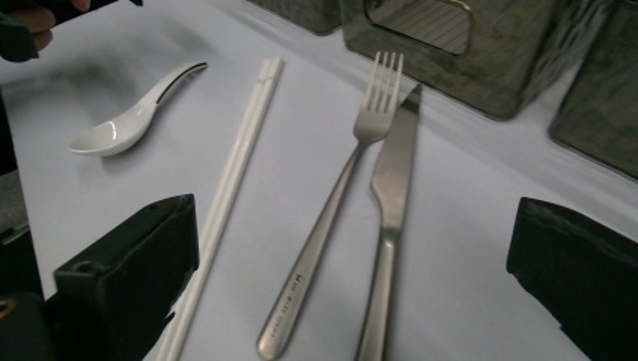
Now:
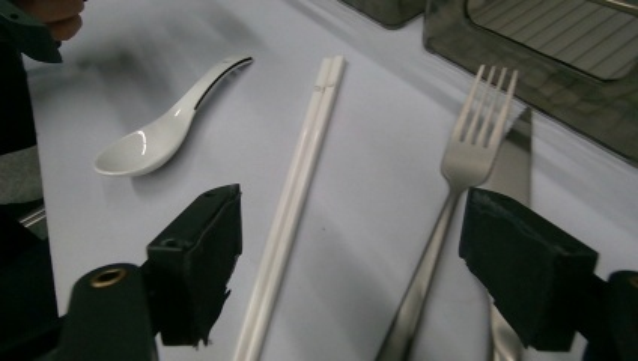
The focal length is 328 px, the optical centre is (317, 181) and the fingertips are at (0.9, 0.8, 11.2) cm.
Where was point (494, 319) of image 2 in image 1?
[384, 220]
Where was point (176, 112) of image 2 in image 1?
[141, 108]
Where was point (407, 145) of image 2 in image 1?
[328, 117]
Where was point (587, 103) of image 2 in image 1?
[448, 72]
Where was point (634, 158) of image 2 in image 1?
[488, 112]
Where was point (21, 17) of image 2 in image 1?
[6, 19]
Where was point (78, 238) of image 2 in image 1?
[54, 212]
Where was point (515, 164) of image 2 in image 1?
[406, 124]
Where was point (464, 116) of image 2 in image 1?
[369, 92]
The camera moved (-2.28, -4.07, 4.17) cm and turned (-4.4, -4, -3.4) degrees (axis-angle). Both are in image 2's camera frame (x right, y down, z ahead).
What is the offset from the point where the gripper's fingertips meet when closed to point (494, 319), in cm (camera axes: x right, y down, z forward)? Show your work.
Match in image 1: (384, 220)
Lens distortion: small
Corrected for the turn = (384, 220) rotated by (4.4, 4, 3.4) degrees = (406, 200)
Disparity in y = 200 - 319 = -119 px
Pixels from centre = 200 - 181 = 19 px
Depth = (focal length * move down - pixels from centre * move ahead) / disparity = (328 * (-4.07) - 19 * 4.17) / (-119) = (-1334.96 - 79.23) / (-119) = -1414.19 / (-119) = 11.9 cm
Right of the camera = (x - centre x) * depth / focal length = (494 - 317) * 11.9 / 328 = 6.4 cm
Down from the camera = (y - centre y) * depth / focal length = (319 - 181) * 11.9 / 328 = 5.0 cm
Offset = (right, down, depth) - fingertips = (6.4, 5.0, 11.9) - (0.9, 0.8, 11.2) = (5.5, 4.2, 0.7) cm
Between the fingers? no
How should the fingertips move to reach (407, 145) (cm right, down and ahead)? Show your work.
Match in image 1: (328, 117)
Lens distortion: small
Corrected for the turn = (328, 117) rotated by (4.4, 4, 3.4) degrees = (356, 91)
Disparity in y = 91 - 145 = -54 px
Pixels from centre = 91 - 181 = -90 px
Depth = (focal length * move down - pixels from centre * move ahead) / disparity = (328 * (-4.07) - (-90) * 4.17) / (-54) = (-1334.96 - (-375.3)) / (-54) = -959.66 / (-54) = 17.8 cm
Right of the camera = (x - centre x) * depth / focal length = (407 - 317) * 17.8 / 328 = 4.9 cm
Down from the camera = (y - centre y) * depth / focal length = (145 - 181) * 17.8 / 328 = -2.0 cm
Offset = (right, down, depth) - fingertips = (4.9, -2.0, 17.8) - (0.9, 0.8, 11.2) = (4.0, -2.8, 6.6) cm
Between the fingers? no
